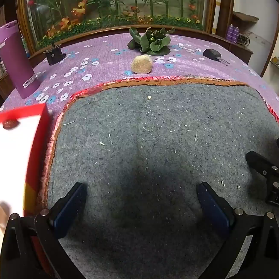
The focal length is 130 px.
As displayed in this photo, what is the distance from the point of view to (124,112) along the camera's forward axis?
0.161m

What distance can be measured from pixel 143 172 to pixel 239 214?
8.8 cm

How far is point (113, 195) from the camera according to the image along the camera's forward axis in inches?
4.19

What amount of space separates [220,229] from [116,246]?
0.079 metres

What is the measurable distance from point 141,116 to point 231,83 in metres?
0.205

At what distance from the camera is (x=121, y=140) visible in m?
0.139

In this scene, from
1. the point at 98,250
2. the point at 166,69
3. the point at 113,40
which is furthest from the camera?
the point at 113,40

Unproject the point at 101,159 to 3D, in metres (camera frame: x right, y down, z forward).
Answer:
(-0.037, 0.019, 0.127)

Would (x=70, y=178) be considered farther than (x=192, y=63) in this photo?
No

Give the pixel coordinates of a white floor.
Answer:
(14, 152)

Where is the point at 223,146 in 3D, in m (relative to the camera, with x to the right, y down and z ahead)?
(0.099, 0.007, 0.134)

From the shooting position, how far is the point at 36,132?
122 millimetres

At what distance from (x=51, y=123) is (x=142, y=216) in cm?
17.5

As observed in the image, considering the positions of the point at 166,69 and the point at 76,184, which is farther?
the point at 166,69

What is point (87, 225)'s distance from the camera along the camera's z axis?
3.54 inches

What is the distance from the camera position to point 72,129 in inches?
5.83

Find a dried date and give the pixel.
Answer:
(10, 124)

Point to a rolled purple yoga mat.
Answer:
(16, 62)

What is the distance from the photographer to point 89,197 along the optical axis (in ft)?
0.344

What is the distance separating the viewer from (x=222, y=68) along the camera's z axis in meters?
0.275
